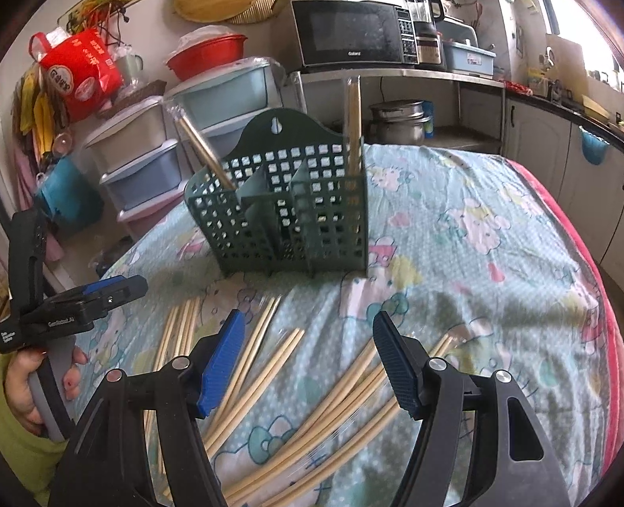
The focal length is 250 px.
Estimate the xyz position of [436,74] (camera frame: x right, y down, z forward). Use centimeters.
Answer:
(49.1, -70.4, 67.5)

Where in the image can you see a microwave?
[351,33]

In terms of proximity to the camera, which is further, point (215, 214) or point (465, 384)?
point (215, 214)

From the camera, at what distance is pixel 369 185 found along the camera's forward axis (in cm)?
39.2

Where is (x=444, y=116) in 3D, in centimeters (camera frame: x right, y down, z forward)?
(83.8, -86.5, 119.8)

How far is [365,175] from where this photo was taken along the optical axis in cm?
17.6

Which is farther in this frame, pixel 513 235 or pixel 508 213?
pixel 508 213

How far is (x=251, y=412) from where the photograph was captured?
0.15 m

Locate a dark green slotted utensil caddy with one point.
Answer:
(287, 208)

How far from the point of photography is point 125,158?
61.0 cm

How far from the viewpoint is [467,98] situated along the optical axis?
3.494 feet

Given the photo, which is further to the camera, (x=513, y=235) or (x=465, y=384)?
(x=513, y=235)

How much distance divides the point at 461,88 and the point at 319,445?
178.0 centimetres

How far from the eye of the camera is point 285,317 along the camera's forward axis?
21.9 cm

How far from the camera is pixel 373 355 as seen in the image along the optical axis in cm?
17.6

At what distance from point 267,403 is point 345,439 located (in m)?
0.06

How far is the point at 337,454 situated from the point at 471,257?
23.3 centimetres

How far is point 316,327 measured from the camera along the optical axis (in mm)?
207

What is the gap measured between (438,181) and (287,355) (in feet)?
1.21
